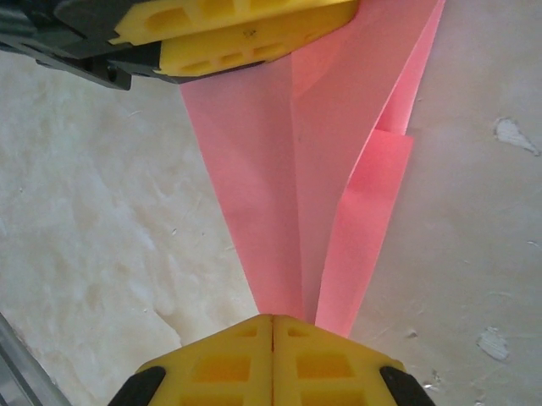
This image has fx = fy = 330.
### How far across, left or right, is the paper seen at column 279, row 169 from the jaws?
Best guess: 0.3 centimeters to the right.

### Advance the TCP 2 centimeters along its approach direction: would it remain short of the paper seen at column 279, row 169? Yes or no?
Yes

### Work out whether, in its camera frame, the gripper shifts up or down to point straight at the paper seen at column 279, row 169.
Head up to aim at the paper seen at column 279, row 169.

